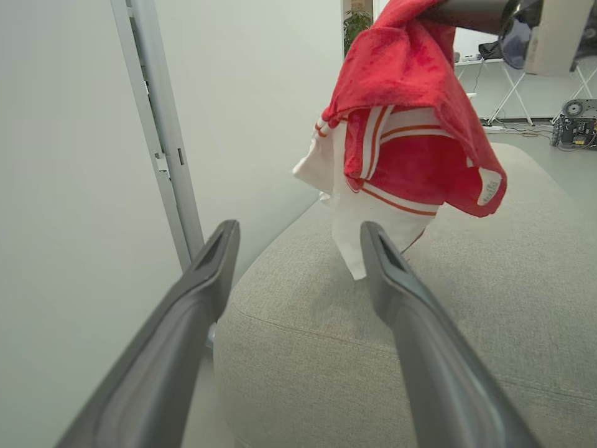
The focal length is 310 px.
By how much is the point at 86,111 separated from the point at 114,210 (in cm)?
16.3

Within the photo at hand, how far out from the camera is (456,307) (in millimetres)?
332

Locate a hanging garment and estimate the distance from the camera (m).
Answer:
(409, 93), 0.191 m

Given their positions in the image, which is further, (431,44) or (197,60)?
(197,60)

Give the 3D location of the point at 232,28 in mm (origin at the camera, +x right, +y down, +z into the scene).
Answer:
(-154, -463, 694)

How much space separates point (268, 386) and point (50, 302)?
0.346 m

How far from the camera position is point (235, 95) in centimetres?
73.4

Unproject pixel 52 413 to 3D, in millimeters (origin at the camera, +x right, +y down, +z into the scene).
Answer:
(-379, 293, 446)

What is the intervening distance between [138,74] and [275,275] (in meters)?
0.425

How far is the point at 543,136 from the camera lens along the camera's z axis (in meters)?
2.803

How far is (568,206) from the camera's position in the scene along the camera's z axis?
0.507 m

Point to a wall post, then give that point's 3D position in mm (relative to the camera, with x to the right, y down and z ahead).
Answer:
(160,124), at (-266, -192, 570)

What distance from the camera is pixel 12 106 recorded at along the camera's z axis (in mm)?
359

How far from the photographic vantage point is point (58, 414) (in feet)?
1.490

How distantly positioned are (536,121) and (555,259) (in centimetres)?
365.8

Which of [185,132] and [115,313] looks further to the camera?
[185,132]

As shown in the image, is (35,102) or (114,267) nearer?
(35,102)

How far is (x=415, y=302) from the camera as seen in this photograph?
7.6cm

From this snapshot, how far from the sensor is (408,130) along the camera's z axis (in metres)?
0.245
